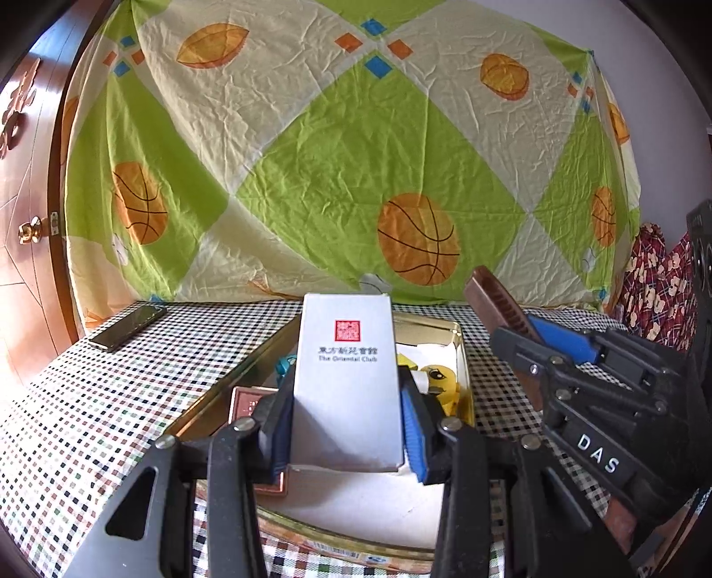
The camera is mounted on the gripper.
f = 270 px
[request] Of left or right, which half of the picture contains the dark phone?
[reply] left
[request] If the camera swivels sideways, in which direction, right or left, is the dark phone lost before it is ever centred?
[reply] right
